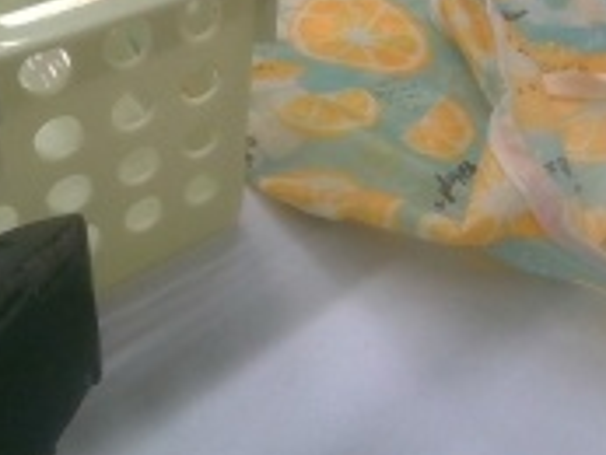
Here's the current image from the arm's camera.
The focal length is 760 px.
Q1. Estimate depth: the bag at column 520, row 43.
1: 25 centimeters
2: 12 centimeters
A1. 1

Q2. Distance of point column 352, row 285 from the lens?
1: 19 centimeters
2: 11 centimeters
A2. 1

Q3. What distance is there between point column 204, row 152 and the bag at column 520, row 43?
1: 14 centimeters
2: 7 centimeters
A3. 1

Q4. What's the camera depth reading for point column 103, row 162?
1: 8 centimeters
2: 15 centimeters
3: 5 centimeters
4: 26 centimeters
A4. 2

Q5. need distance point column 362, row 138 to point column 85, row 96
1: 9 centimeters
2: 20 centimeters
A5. 1

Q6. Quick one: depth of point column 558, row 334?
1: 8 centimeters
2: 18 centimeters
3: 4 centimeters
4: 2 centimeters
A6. 2

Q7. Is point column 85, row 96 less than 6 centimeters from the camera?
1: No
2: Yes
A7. 1

